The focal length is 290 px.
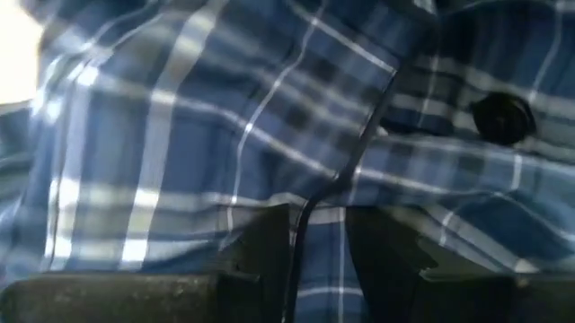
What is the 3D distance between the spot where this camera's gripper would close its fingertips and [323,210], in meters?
0.011

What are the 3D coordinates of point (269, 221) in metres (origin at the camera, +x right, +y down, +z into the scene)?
(-0.006, 0.017, 0.084)

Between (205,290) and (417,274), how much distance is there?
4.6 cm

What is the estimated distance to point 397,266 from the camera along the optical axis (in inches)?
2.72

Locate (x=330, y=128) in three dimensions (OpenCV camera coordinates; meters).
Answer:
(0.013, -0.011, 0.095)

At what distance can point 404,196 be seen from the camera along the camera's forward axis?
0.098 metres

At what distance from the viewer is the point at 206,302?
0.115 feet

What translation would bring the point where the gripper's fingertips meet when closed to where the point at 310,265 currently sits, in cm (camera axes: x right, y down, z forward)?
(-0.3, 1.5, -1.2)

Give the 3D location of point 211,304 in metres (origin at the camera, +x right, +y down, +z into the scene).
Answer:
(-0.010, 0.017, 0.035)

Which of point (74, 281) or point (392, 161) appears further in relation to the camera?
point (392, 161)

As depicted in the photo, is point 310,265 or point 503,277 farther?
point 310,265

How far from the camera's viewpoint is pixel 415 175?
95mm

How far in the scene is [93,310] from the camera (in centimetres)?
3.5

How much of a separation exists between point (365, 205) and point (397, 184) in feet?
0.042

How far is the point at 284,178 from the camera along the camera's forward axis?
96 mm

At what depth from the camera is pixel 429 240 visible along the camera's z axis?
0.073 meters

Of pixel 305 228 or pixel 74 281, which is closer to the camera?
pixel 74 281

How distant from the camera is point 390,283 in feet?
0.239

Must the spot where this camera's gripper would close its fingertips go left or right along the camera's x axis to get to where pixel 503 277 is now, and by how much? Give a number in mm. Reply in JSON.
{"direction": "right", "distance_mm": 20}

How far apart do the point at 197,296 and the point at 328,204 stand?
6.8cm

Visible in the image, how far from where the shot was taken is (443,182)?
0.095 meters

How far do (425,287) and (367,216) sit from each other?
0.033 meters

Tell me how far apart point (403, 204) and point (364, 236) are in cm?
2.2
